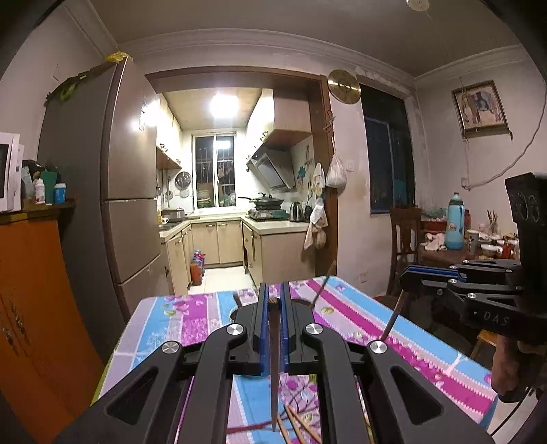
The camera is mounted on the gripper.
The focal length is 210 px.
The distance from the camera to the cluttered side table @ (444, 253) minus the distance to the flowered tablecloth @ (191, 318) comes out to 38 centimeters.
The distance from the camera to the spot at pixel (162, 208) minus the distance to the spot at pixel (133, 299) comes out to 227 centimeters.
The distance from the camera to the spot at pixel (405, 186) minus the distance to the spot at pixel (326, 164) comes out to 36 centimeters.
The distance from the camera to the spot at pixel (197, 104) minus the distance to the wooden chair @ (405, 236) comes out to 40 centimeters.
The distance from the camera to the spot at pixel (383, 151) minus the distance to the spot at pixel (107, 253) comes out to 110 centimeters.
Measured point to point, the flowered tablecloth @ (191, 318) and the wooden chair @ (405, 236) are 200 centimeters apart.
